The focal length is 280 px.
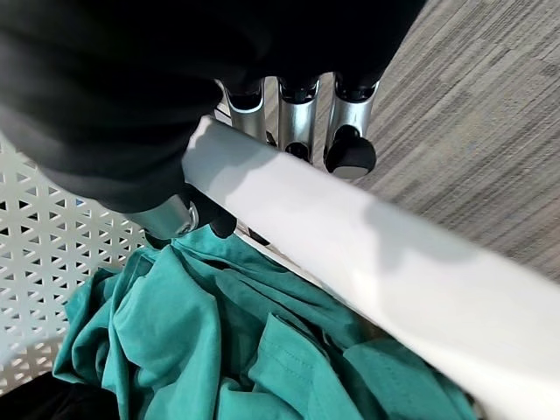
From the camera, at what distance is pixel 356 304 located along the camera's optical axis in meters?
0.066

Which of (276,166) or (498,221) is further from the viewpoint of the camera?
(498,221)

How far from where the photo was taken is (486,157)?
63.6 cm

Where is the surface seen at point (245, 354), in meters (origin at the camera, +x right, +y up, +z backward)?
(-0.011, -0.070, -0.148)

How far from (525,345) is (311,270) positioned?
0.043 m

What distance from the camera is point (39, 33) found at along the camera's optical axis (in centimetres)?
3.9

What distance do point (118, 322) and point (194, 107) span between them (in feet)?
0.504

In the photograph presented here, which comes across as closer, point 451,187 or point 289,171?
point 289,171

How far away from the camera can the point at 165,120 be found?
5.9 centimetres

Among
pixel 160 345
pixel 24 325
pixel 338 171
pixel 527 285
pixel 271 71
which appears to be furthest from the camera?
pixel 24 325

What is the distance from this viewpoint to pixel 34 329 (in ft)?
0.707

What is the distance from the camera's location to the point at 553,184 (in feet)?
1.761

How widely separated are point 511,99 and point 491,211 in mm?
268

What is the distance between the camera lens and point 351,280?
2.53 inches

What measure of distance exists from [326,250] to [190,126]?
4.5cm

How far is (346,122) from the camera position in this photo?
10.5cm

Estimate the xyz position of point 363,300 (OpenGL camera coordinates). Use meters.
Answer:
(0.022, -0.018, -0.064)

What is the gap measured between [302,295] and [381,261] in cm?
10.4

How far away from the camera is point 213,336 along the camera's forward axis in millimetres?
146

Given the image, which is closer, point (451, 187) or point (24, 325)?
point (24, 325)

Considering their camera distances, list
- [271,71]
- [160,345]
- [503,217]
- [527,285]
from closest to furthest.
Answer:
[527,285] < [271,71] < [160,345] < [503,217]

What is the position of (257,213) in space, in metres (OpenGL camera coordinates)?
(-0.003, 0.003, -0.079)

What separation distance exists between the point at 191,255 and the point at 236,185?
113 mm
